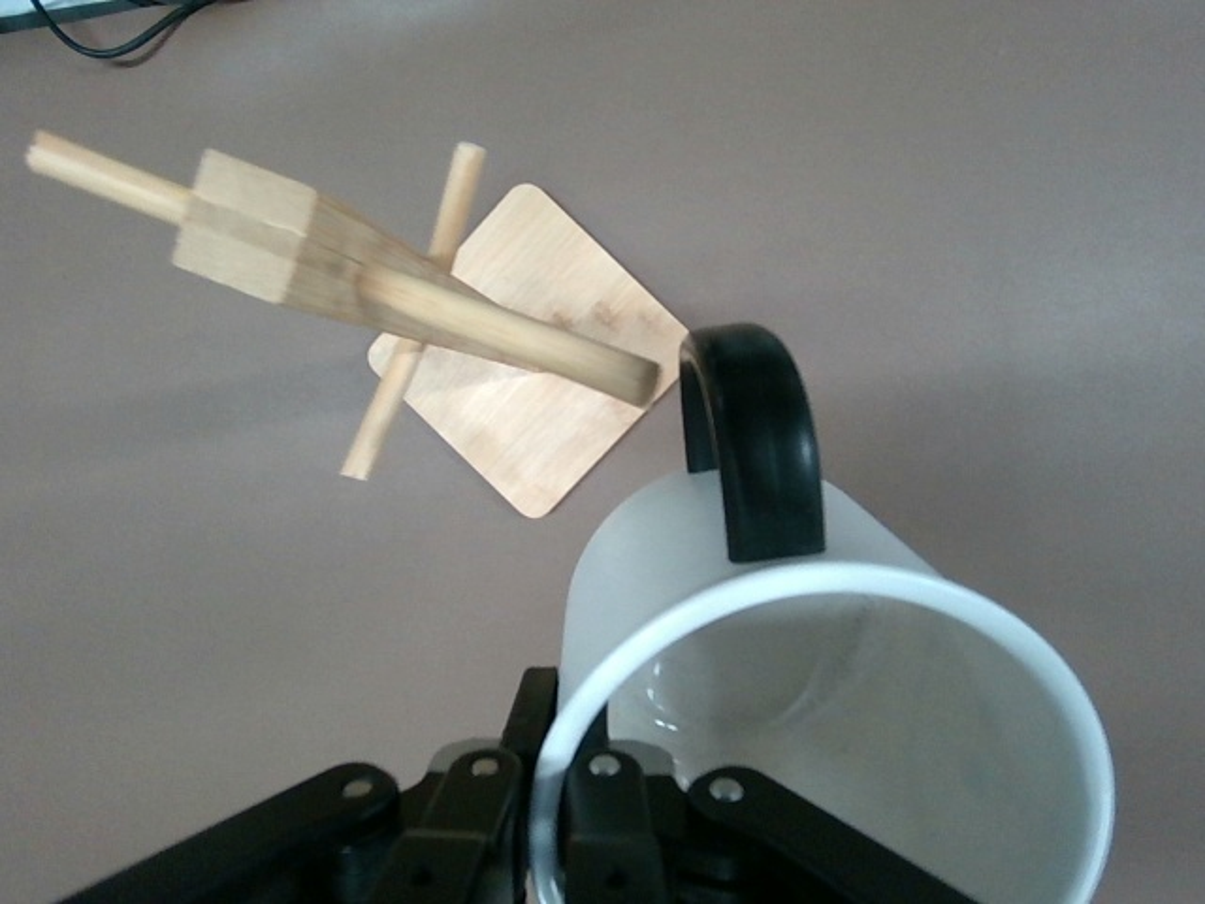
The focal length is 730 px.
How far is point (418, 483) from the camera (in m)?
0.491
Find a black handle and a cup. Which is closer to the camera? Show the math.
Black handle: at (746, 415), depth ≈ 11.1 cm
Cup: at (818, 660), depth ≈ 19.3 cm
Comparison: 11.1 < 19.3
Closer: black handle
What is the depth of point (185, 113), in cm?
48.5
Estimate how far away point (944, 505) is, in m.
0.468
